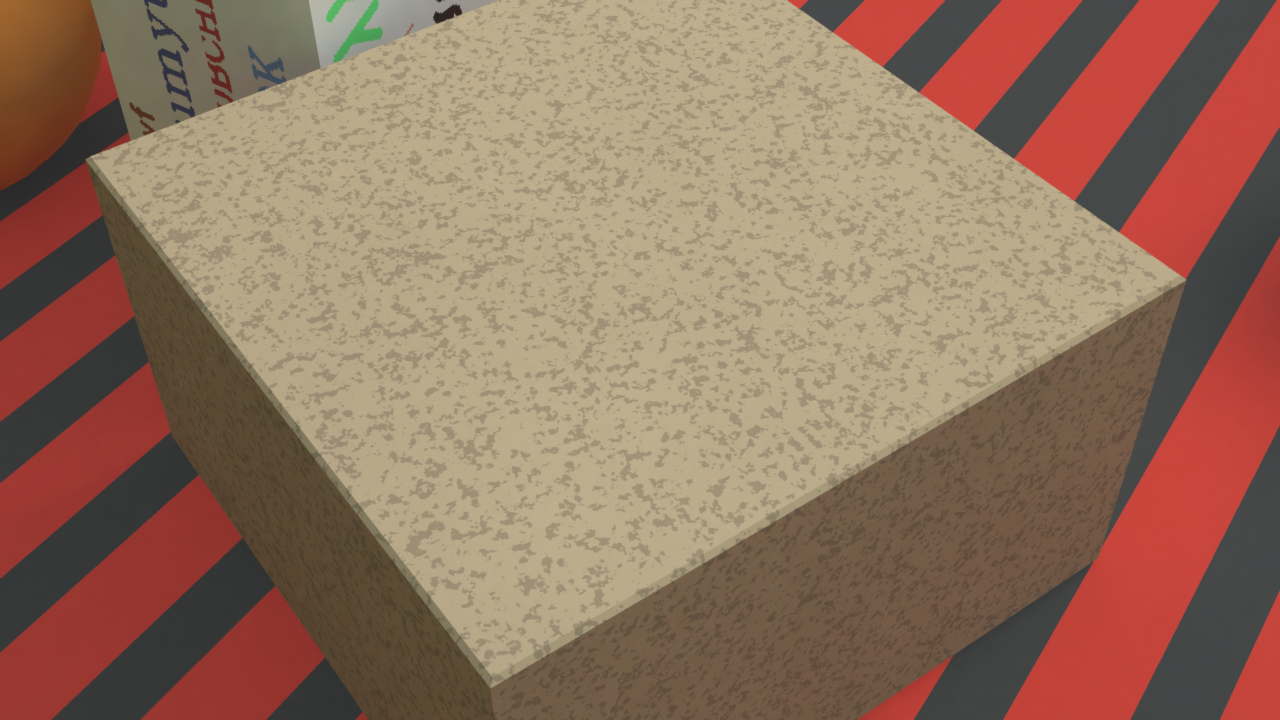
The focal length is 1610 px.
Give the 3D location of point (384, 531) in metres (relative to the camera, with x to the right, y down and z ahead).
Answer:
(-0.034, 0.023, 0.215)

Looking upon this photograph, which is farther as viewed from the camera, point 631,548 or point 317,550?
point 317,550

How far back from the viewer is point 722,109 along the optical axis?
0.924 ft

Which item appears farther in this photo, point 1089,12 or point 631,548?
point 1089,12

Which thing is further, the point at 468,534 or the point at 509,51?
the point at 509,51

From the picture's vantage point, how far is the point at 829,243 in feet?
0.84

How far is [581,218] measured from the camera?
0.856 ft

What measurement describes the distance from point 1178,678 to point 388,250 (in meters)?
0.16

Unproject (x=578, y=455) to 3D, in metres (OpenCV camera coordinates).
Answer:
(-0.009, 0.013, 0.225)

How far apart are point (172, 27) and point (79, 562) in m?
0.10

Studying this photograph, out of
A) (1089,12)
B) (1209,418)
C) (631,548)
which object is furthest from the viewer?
(1089,12)

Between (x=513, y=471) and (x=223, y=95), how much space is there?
13.5 cm

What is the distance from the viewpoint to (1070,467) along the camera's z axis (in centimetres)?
26.7

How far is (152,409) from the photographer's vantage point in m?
0.33

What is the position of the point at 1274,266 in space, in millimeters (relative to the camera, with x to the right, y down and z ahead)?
(142, -21, 359)

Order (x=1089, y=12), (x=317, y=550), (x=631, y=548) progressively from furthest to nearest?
1. (x=1089, y=12)
2. (x=317, y=550)
3. (x=631, y=548)

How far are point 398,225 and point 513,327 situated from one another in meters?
0.03

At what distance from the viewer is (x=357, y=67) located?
0.29 meters

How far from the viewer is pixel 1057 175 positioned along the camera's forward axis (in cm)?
38.2

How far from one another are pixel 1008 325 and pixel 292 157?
12.2cm

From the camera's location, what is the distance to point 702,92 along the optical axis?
28.5cm

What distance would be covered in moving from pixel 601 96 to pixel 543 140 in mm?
16

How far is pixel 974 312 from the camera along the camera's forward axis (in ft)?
0.80
